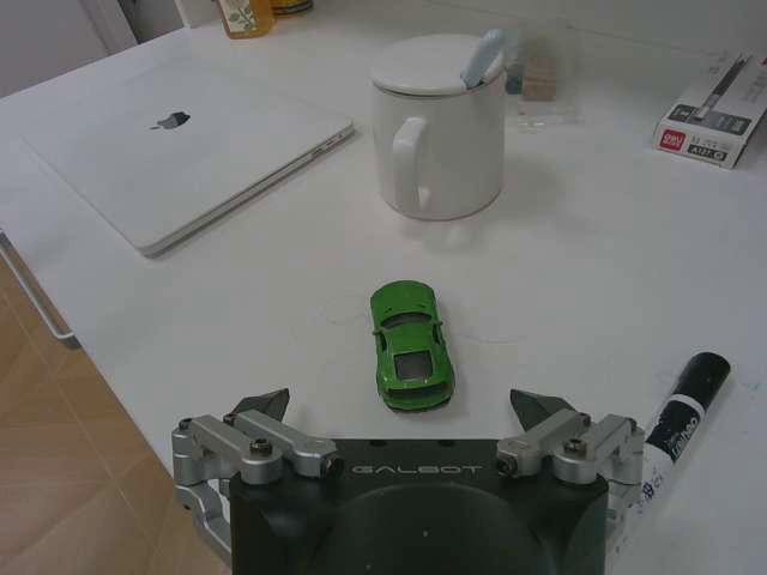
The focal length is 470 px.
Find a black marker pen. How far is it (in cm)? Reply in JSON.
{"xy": [680, 411], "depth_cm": 20.5}
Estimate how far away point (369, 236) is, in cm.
32.6
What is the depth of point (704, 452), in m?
0.21
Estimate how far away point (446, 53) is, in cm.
28.7
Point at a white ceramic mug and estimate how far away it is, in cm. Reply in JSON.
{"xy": [438, 126], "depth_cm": 27.5}
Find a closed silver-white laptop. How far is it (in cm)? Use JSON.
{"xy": [181, 149], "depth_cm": 41.2}
